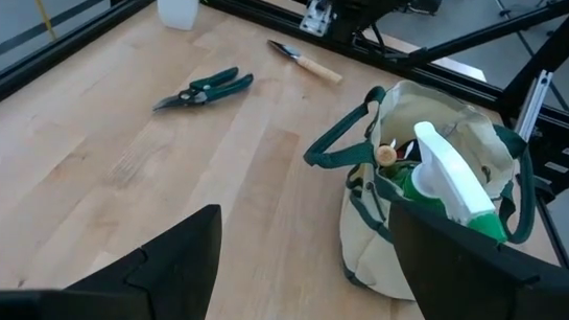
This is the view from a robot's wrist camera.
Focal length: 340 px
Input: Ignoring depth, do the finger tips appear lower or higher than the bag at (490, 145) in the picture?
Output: The finger tips are lower in the picture.
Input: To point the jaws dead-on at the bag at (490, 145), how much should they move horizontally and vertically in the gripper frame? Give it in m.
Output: Go 0.188 metres to the right and 0.041 metres down.
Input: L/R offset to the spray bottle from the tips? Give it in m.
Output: Estimate: 0.096 metres to the right.
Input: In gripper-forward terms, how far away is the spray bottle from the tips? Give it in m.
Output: Around 0.096 metres to go.
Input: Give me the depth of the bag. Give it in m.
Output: 0.304 metres.
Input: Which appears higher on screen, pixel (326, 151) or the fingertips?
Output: Pixel (326, 151) is higher in the camera image.
